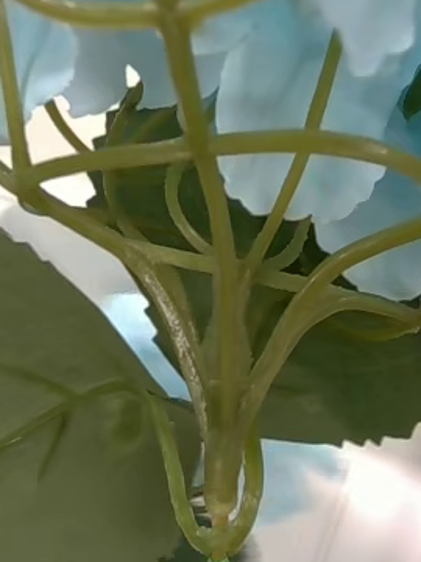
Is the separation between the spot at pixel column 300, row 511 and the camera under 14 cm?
Nope.
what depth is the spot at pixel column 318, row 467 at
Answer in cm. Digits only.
32.2
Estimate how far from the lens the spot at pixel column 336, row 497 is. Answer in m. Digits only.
0.316
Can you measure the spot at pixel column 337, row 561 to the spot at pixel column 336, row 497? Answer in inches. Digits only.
1.3
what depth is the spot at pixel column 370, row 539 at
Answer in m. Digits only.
0.307
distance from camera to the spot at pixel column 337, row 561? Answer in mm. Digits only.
305
